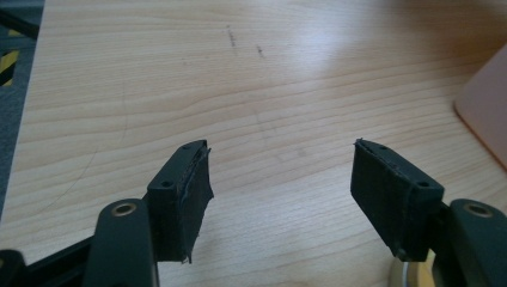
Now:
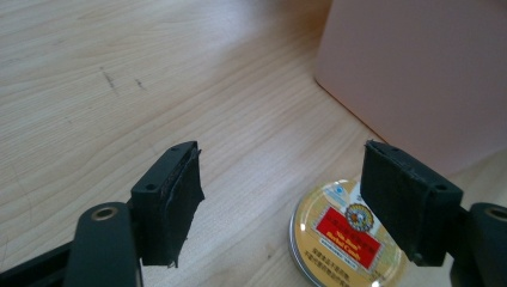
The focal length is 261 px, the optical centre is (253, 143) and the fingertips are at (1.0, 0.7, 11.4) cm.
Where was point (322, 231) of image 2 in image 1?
out of view
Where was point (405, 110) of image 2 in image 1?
out of view
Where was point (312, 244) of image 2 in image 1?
out of view
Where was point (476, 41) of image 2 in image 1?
out of view
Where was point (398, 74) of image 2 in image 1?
out of view
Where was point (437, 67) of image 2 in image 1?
out of view
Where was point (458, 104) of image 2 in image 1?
out of view
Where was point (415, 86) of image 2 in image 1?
out of view
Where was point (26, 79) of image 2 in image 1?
[160, 16]
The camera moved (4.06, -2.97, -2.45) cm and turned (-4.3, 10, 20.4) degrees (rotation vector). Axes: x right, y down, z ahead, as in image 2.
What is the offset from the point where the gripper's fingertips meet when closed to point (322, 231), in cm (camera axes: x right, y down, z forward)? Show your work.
Match in image 1: out of view, so can't triangulate
Estimated depth ≈ 15.4 cm
Right of the camera = (x - centre x) · depth / focal length = (322 - 253) · 15.4 / 261 = 4.1 cm
Down from the camera = (y - centre y) · depth / focal length = (231 - 143) · 15.4 / 261 = 5.2 cm
From the fingertips = (right, down, depth) - fingertips = (4.1, 5.2, 15.4) - (1.0, 0.7, 11.4) = (3.1, 4.5, 4.0) cm
If I closed now, would that point be between the fingertips? no
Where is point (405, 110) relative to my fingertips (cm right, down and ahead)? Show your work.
Match in image 1: out of view, so can't triangulate
Estimated depth ≈ 18.8 cm
Right of the camera ≈ 11.1 cm
Down from the camera ≈ -2.4 cm
From the fingertips = (right, down, depth) - fingertips = (11.1, -2.4, 18.8) - (1.0, 0.7, 11.4) = (10.1, -3.1, 7.4) cm
If I closed now, would that point be between the fingertips? no
